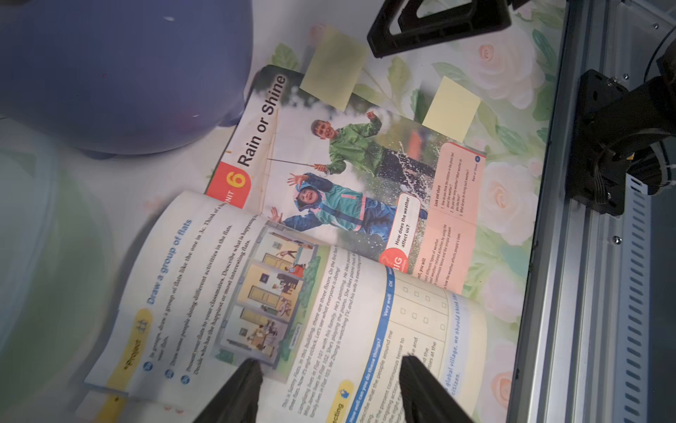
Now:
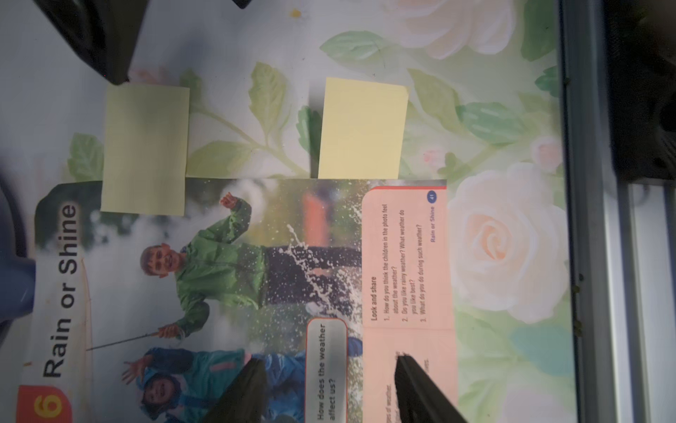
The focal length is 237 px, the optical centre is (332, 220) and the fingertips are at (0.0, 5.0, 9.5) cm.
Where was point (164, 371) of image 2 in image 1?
[313, 186]
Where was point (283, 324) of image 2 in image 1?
[386, 189]
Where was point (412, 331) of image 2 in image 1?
[454, 218]
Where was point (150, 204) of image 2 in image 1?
[327, 97]
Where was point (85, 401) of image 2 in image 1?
[260, 185]
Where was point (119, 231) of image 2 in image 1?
[305, 103]
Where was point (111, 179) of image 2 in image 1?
[310, 75]
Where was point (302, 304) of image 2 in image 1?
[399, 184]
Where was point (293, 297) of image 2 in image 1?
[394, 178]
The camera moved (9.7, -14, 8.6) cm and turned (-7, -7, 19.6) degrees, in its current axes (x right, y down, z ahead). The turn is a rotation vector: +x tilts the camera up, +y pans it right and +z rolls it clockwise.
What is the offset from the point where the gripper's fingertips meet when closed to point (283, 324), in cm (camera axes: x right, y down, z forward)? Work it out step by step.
In image 1: (386, 189)
Lens distortion: small
With the camera's turn undone = (386, 189) rotated by (7, 7, -19.6) degrees = (399, 135)
Shift in y = 135 - 324 = -189 px
Pixels from centre = 135 - 220 = -85 px
Depth = (focal length × move down - pixels from centre × move ahead) / shift = (237 × (-14) - (-85) × 8.6) / (-189) = (-3318 - (-731)) / (-189) = -2587 / (-189) = 13.7 cm
Right of the camera ≈ -2.8 cm
Down from the camera ≈ 5.6 cm
From the fingertips = (right, down, depth) - fingertips = (-2.8, 5.6, 13.7) - (0.0, 5.0, 9.5) = (-2.8, 0.6, 4.2) cm
Between the fingers? no
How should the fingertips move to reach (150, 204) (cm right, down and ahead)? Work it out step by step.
In image 1: (327, 97)
Lens distortion: small
With the camera's turn undone = (327, 97) rotated by (7, 7, -19.6) degrees = (307, 64)
Shift in x = 307 - 150 = 157 px
Pixels from centre = 307 - 332 = -25 px
Depth = (focal length × move right - pixels from centre × move ahead) / shift = (237 × 9.7 - (-25) × 8.6) / 157 = (2298.9 - (-215)) / 157 = 2513.9 / 157 = 16.0 cm
Right of the camera = (x - centre x) × depth / focal length = (150 - 332) × 16.0 / 237 = -12.3 cm
Down from the camera = (y - centre y) × depth / focal length = (204 - 220) × 16.0 / 237 = -1.1 cm
From the fingertips = (right, down, depth) - fingertips = (-12.3, -1.1, 16.0) - (0.0, 5.0, 9.5) = (-12.3, -6.1, 6.5) cm
Between the fingers? no
